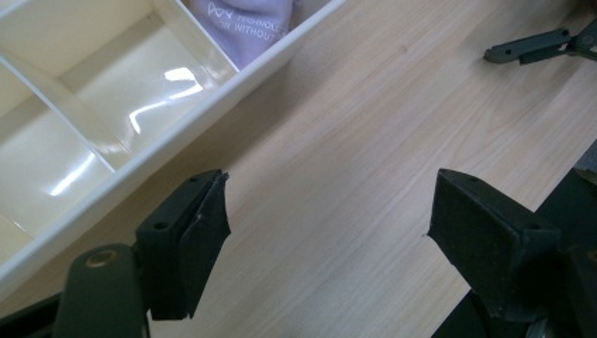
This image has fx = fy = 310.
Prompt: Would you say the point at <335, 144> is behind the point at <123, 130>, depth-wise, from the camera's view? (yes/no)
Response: yes

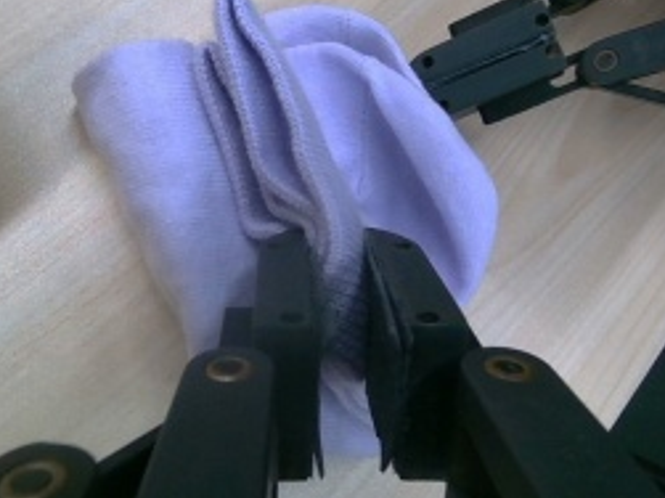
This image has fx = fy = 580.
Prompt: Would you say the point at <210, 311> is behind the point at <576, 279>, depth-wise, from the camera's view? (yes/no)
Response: no

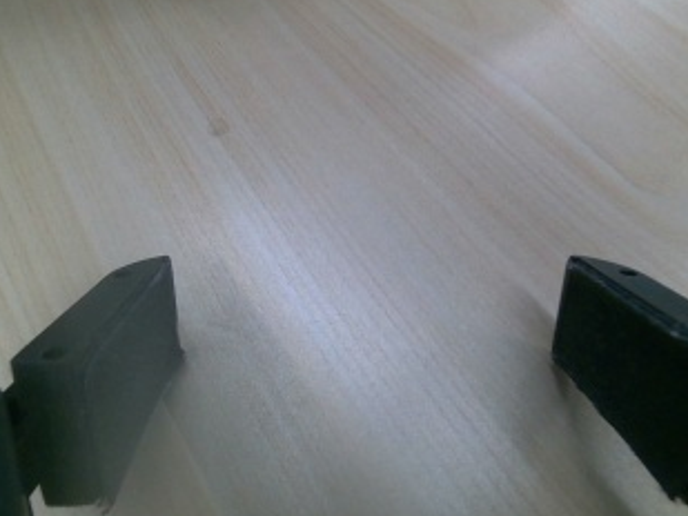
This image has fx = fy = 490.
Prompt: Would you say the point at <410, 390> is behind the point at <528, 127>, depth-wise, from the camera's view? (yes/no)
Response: no

